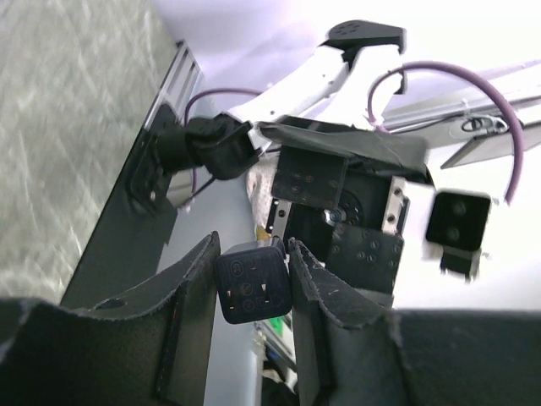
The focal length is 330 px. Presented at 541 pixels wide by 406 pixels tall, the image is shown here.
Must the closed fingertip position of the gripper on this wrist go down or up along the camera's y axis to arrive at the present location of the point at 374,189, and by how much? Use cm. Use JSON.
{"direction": "up", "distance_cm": 3.0}

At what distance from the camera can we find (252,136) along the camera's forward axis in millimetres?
454

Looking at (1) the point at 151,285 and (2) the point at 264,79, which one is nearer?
(1) the point at 151,285

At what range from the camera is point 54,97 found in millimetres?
348

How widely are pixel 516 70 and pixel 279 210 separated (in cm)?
77.0

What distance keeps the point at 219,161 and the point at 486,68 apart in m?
0.644

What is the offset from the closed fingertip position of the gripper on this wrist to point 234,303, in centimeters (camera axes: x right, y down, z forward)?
(-0.7, 2.0, -2.2)

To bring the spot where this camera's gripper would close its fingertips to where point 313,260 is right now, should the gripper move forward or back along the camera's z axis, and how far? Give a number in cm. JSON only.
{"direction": "back", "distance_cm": 3.5}

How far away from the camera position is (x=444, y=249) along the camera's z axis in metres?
0.232

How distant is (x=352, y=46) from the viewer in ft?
1.580

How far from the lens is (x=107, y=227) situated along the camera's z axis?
0.390 m

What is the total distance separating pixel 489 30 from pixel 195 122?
1.992 feet

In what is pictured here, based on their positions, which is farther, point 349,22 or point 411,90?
point 411,90

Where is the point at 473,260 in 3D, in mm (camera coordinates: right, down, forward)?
(134, 36, 214)

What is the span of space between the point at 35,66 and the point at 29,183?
12.4 cm

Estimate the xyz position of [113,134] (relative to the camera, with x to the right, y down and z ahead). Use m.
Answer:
(-0.202, -0.092, 0.428)

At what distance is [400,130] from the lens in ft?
2.493

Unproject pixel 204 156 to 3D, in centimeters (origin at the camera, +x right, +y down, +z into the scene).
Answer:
(-8.7, -6.6, 44.6)

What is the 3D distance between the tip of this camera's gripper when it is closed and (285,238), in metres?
0.105

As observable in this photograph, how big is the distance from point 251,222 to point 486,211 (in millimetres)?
687

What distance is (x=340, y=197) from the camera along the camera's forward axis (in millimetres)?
250

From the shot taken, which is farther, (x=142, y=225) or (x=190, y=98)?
(x=190, y=98)

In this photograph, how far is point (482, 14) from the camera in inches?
24.26

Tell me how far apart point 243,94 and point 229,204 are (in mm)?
254

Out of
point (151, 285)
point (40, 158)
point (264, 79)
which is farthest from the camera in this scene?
point (264, 79)

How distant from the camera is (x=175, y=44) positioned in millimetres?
637

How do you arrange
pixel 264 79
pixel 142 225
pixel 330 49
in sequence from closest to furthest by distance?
1. pixel 142 225
2. pixel 330 49
3. pixel 264 79
